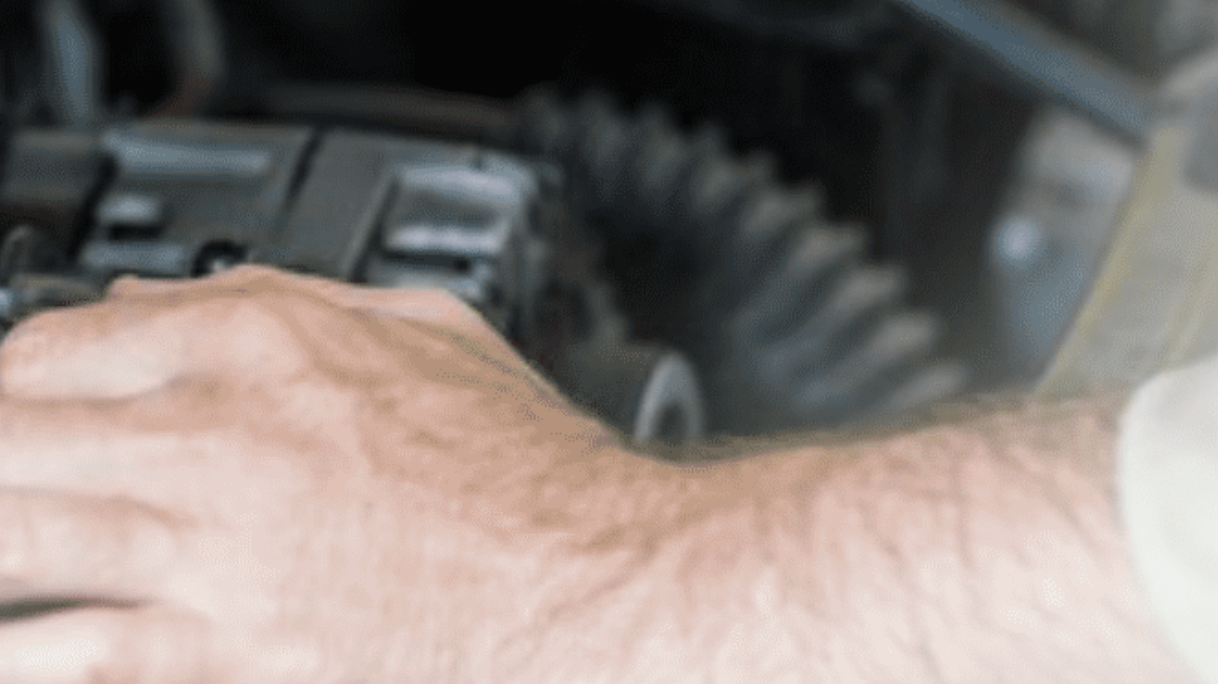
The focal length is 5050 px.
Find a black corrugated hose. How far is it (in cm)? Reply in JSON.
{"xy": [743, 270], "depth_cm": 131.2}
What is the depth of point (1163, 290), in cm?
121.1
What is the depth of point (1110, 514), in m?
0.955
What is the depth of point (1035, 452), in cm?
96.9
